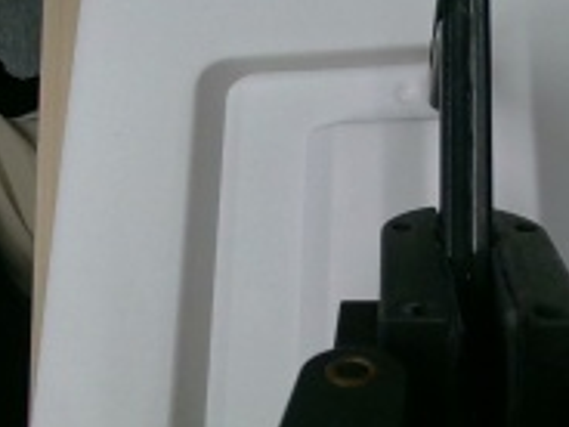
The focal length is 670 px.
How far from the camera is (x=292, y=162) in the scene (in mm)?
149

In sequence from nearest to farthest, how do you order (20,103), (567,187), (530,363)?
(530,363), (567,187), (20,103)

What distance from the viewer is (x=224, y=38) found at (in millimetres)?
158

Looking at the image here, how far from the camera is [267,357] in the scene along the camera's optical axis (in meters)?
0.139

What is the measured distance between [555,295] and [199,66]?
0.107m

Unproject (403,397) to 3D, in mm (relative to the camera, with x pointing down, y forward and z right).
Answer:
(18, 66, 12)

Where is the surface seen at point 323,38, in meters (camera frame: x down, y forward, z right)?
(-0.038, 0.148, 0.009)

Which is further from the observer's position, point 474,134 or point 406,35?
point 406,35

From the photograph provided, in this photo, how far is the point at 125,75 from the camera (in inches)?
6.45

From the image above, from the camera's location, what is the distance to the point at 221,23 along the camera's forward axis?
159 mm

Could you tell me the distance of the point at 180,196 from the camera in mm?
152

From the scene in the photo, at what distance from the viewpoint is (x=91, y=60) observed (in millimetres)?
169

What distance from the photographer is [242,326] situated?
14.4 cm

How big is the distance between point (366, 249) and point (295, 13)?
0.057 m

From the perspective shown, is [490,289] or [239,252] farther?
[239,252]

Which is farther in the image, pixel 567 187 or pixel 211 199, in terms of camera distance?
pixel 211 199

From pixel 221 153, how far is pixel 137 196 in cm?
2.1

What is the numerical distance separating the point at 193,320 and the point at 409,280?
7.2 centimetres

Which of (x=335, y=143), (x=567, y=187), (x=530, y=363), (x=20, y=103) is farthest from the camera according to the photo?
(x=20, y=103)

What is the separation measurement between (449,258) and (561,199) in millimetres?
47

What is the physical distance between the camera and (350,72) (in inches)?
5.84

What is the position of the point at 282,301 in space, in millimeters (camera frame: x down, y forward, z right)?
(18, 141, 0)

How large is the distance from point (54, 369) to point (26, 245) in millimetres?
315
